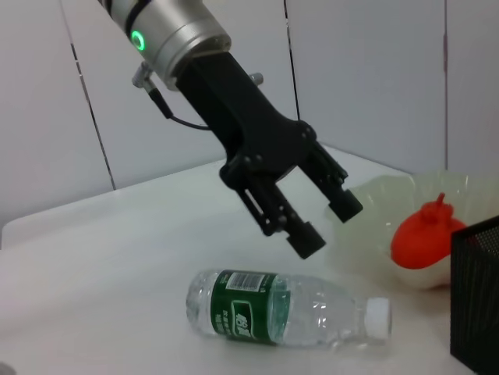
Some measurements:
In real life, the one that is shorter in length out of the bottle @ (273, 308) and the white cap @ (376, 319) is the white cap.
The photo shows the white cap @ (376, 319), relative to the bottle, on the right.
